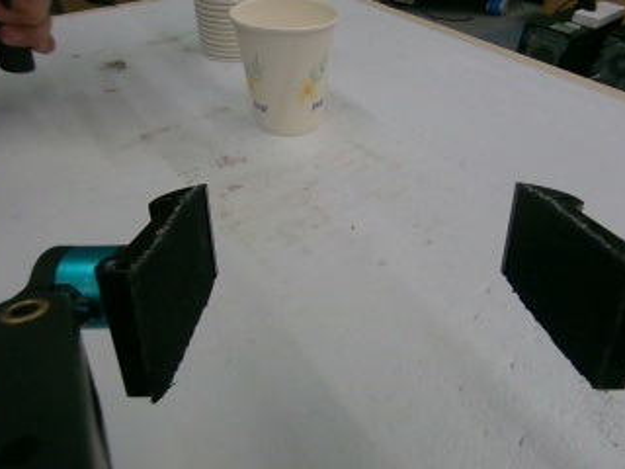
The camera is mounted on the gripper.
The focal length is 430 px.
Input: If you measured from the camera, how much farther would pixel (184,106) be than pixel (315,303)? Measure in mm.
Output: 144
Input: How long would a straight line from pixel (172,337) to pixel (249,442) be? Measure in mm.
Output: 98
Input: What's the distance from my viewpoint to pixel (426,40)? Measure in mm.
Output: 470
Input: Which of these two is further from the camera: pixel (90,282), pixel (270,270)?
Output: pixel (270,270)
Input: How far into the scene is pixel (249,442), counting from the camera? Measure in mm.
Output: 165
